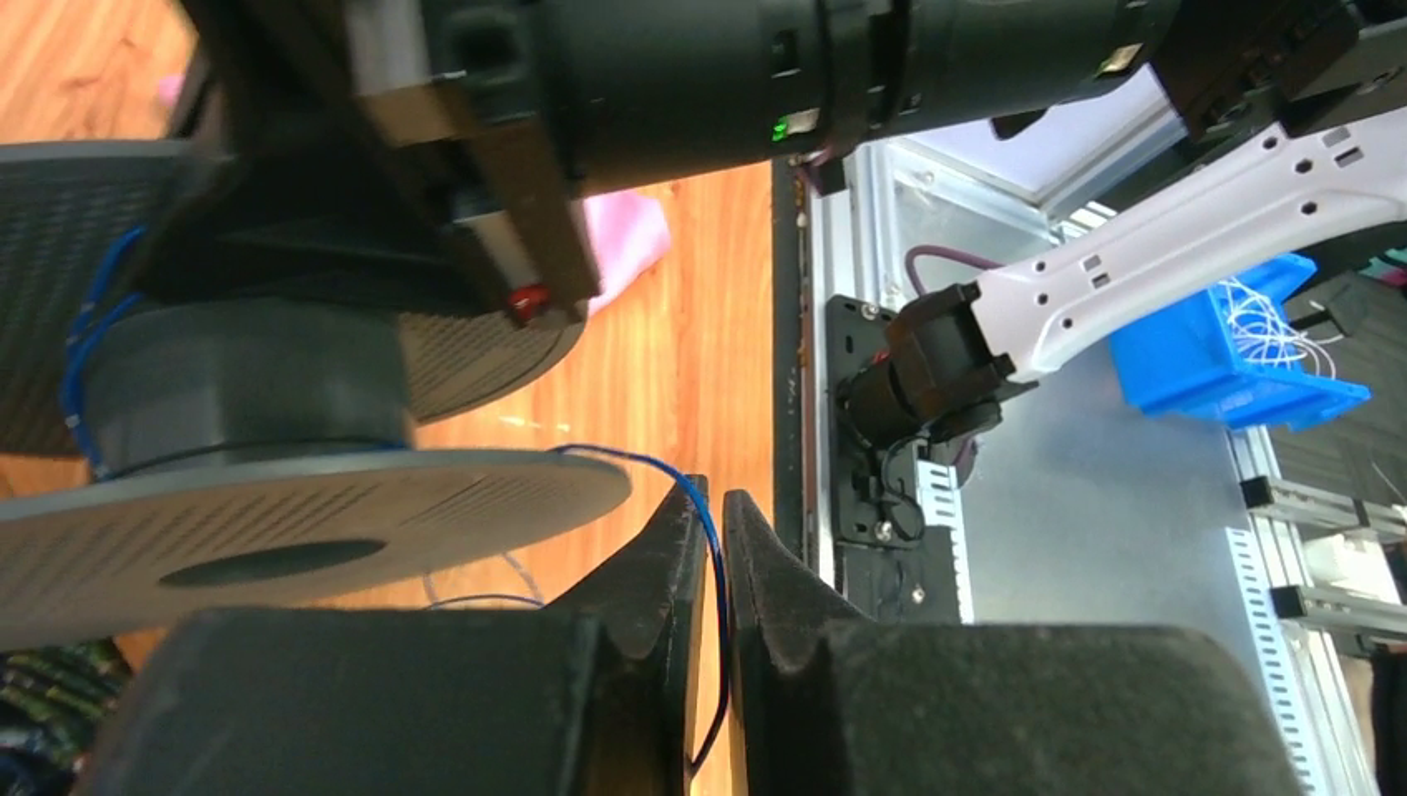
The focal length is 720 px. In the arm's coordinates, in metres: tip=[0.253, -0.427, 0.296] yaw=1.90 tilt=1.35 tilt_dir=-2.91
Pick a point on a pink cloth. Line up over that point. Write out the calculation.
Pink cloth: at (628, 231)
Where the gripper would land: (515, 649)
Offset right in the picture ≈ 0.034 m
Offset up in the picture ≈ 0.273 m
Picture right, in the arm's axes = (cos(yaw), sin(yaw)) = (cos(1.90), sin(1.90)) = (-0.323, 0.946)
Picture up, in the arm's axes = (-sin(yaw), cos(yaw)) = (-0.946, -0.323)
Move = offset right × picture right + offset up × picture up = 0.034 × (-0.323, 0.946) + 0.273 × (-0.946, -0.323) = (-0.269, -0.056) m
New position = tip + move = (0.253, -0.427) + (-0.269, -0.056) = (-0.016, -0.483) m
Length of the move = √((-0.269)² + (-0.056)²) = 0.275 m
Lined up to begin with (within 0.02 m)? 0.275 ≥ 0.02, so no
